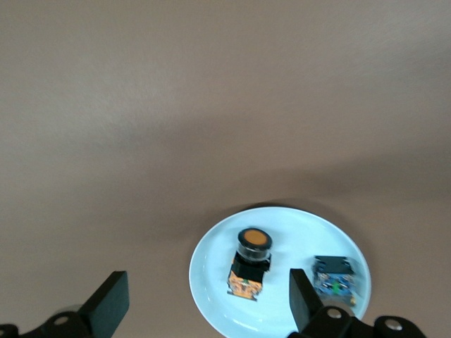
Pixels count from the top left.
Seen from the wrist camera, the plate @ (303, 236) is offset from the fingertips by 8.7cm to the right.
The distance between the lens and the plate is 27.9cm.
